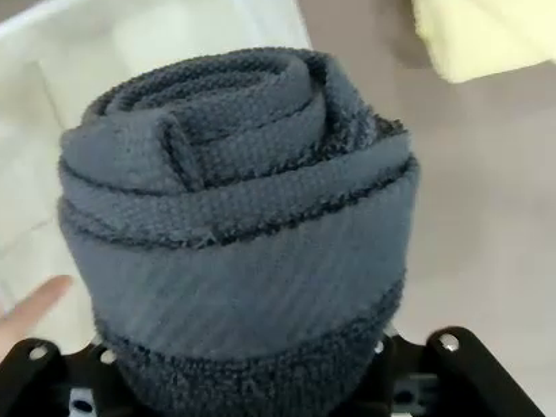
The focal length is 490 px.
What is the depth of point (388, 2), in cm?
31.0
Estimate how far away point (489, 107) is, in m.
0.319
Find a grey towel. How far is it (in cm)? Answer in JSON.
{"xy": [237, 202], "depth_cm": 7.3}
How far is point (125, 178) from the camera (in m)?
0.076
